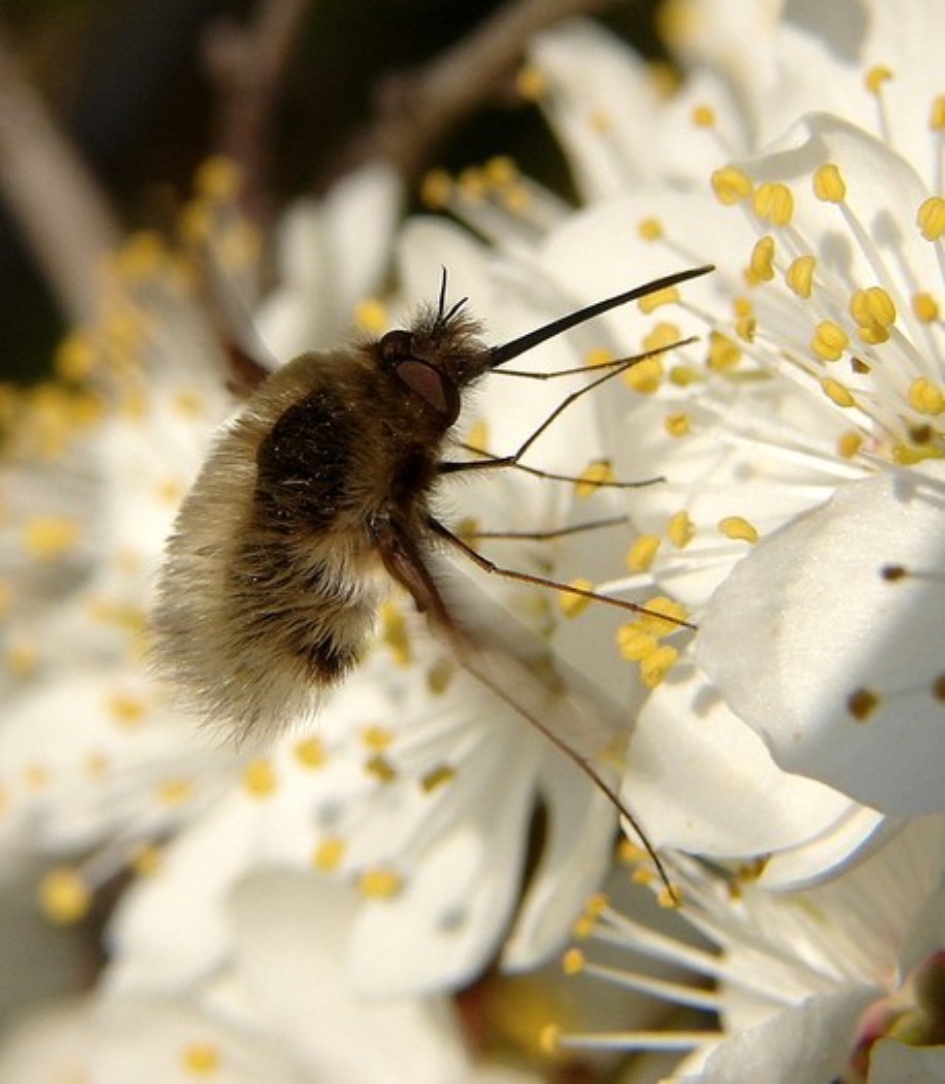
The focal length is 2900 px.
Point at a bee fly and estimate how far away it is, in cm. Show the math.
Location: (333, 519)
Edge pixels: (192, 700), (700, 267)
Apparent size = √((700 - 192)² + (700 - 267)²) = 667 px
Actual size ≈ 1.7 cm
Depth = focal length · actual size / apparent size = 2900 · 1.7 / 667 = 7.4 cm
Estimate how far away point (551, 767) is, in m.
0.087
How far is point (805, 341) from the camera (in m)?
0.078
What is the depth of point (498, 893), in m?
0.089
